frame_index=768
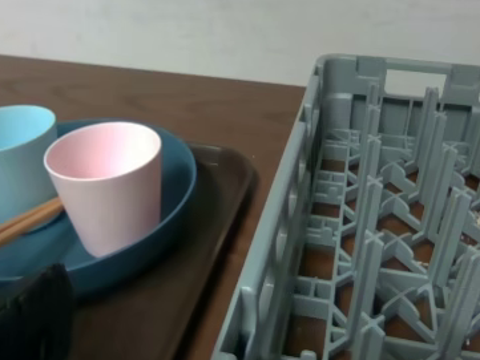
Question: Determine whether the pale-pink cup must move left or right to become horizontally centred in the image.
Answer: Right

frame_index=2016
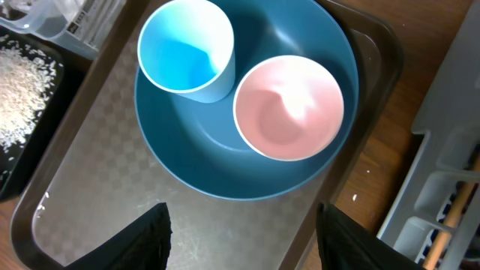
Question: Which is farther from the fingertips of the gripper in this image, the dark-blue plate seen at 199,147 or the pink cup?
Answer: The dark-blue plate

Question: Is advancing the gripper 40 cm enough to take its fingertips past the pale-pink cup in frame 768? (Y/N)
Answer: Y

